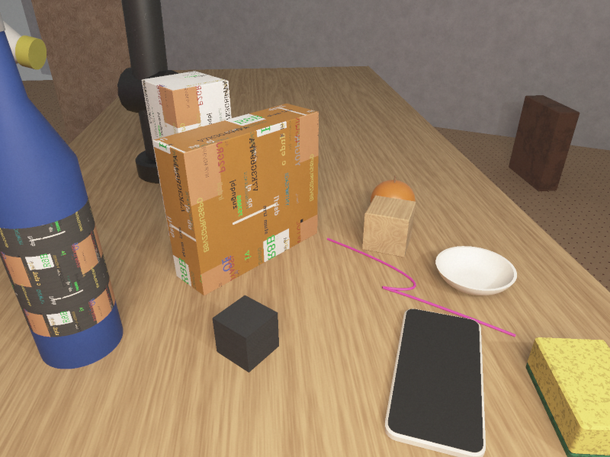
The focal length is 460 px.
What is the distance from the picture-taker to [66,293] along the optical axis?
387mm

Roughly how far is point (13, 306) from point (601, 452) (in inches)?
22.28

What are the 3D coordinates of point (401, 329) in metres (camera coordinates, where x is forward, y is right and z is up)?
(0.458, 0.096, -0.101)

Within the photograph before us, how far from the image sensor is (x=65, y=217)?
1.190 ft

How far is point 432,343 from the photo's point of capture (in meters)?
0.440

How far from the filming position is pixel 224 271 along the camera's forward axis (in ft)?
1.724

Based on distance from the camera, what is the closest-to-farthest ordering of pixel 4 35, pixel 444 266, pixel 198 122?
pixel 4 35 → pixel 198 122 → pixel 444 266

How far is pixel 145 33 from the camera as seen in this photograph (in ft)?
2.232

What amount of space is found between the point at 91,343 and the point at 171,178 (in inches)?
6.83

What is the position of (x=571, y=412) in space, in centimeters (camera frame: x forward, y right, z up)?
(34.2, 19.8, -13.7)

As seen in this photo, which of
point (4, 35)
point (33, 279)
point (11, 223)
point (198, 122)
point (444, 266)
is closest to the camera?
point (4, 35)

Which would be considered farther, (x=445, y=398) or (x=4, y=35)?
(x=445, y=398)

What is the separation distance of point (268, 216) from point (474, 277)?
0.830 ft

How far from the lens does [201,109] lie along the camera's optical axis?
509 mm

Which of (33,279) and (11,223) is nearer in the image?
(11,223)

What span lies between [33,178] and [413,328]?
357mm

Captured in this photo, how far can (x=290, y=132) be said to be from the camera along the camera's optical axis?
52.5 centimetres

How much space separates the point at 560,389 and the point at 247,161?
1.161ft

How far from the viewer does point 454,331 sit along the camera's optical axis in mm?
453

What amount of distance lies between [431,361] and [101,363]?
306 mm

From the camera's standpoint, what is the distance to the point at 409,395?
38.7 cm

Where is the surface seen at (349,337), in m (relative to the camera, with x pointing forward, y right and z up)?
(0.458, 0.044, -0.109)

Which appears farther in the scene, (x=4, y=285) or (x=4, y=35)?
(x=4, y=285)
